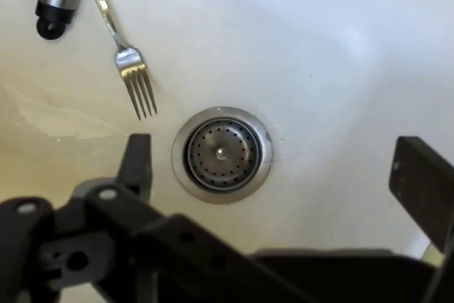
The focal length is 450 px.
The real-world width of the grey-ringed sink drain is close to 4.4in.
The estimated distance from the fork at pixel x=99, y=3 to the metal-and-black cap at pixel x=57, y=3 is 1.7in.
